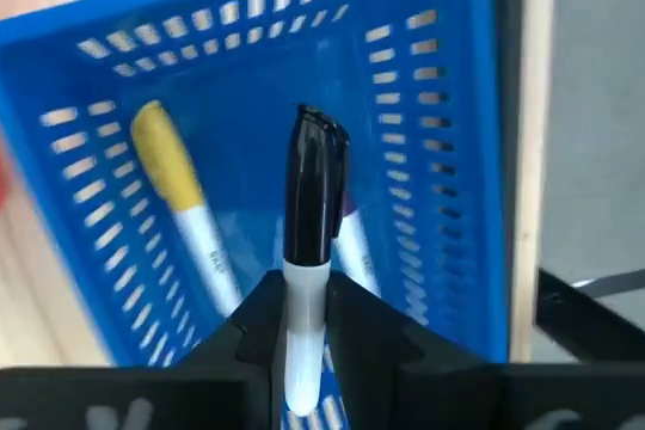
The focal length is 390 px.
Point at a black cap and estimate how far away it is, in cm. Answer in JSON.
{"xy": [318, 153], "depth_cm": 8.9}
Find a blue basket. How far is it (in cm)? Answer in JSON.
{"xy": [384, 60], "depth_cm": 12.9}
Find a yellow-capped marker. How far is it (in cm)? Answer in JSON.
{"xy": [164, 157], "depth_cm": 13.7}
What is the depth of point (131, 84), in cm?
13.3
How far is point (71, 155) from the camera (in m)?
0.10
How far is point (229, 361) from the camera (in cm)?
6.1
